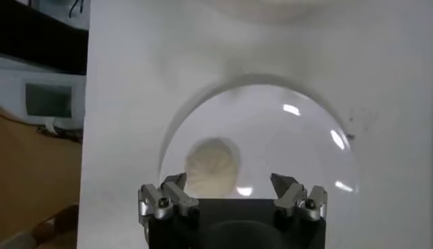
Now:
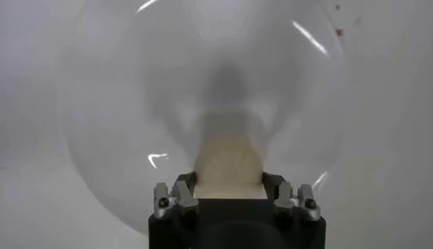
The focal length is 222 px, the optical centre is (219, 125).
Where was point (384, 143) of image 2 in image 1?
[389, 219]
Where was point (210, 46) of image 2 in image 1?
[264, 140]
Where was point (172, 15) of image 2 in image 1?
[240, 119]
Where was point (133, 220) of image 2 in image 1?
out of view
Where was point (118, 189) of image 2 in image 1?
hidden
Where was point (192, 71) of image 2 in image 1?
[249, 156]
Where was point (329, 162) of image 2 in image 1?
[345, 231]
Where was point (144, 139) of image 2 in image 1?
hidden
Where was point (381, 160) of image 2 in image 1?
[386, 233]
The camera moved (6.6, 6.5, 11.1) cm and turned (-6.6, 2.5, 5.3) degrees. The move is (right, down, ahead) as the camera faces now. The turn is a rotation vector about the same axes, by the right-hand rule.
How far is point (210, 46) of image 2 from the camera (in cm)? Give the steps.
In image 1: (264, 140)
Lens distortion: small
With the camera's turn undone = (264, 140) rotated by (6.6, -2.5, -5.3) degrees = (254, 111)
Disparity in y = 111 - 46 = 65 px
Pixels from centre = 111 - 125 = -14 px
Depth = (focal length * move down - pixels from centre * move ahead) / disparity = (222 * 6.5 - (-14) * 11.1) / 65 = (1443 - (-155.4)) / 65 = 1598.4 / 65 = 24.6 cm
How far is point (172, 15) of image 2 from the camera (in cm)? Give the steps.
In image 1: (240, 119)
Lens distortion: small
With the camera's turn undone = (240, 119) rotated by (6.6, -2.5, -5.3) degrees = (229, 92)
Disparity in y = 92 - 15 = 77 px
Pixels from centre = 92 - 125 = -33 px
Depth = (focal length * move down - pixels from centre * move ahead) / disparity = (222 * 6.5 - (-33) * 11.1) / 77 = (1443 - (-366.3)) / 77 = 1809.3 / 77 = 23.5 cm
